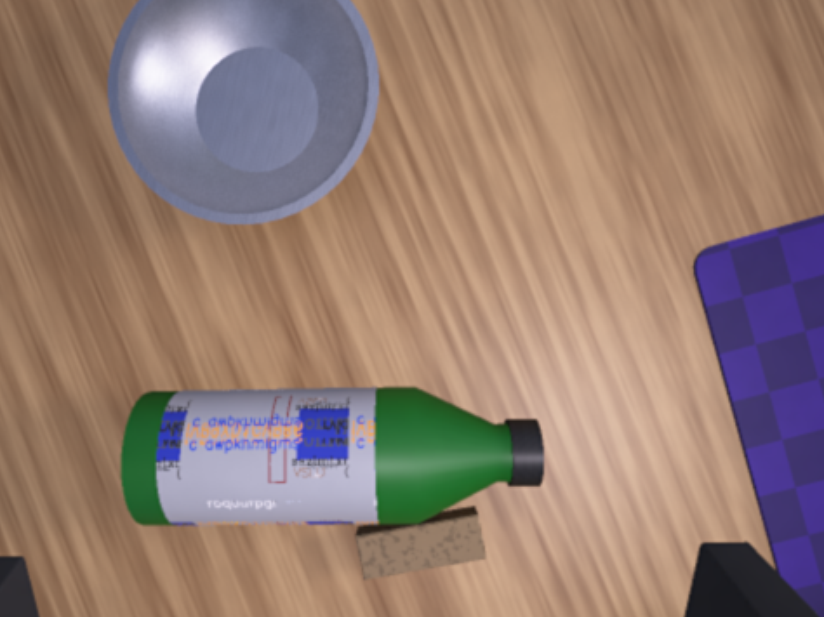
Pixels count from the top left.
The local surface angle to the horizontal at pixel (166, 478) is 6 deg.
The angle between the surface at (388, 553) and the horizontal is 0 deg.
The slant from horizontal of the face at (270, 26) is 37 deg.
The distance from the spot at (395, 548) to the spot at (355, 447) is 72 mm.
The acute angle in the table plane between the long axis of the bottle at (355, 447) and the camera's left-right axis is 1 deg.
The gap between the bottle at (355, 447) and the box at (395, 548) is 9 mm.
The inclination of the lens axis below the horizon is 87 deg.
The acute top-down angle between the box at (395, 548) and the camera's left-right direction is 11 deg.
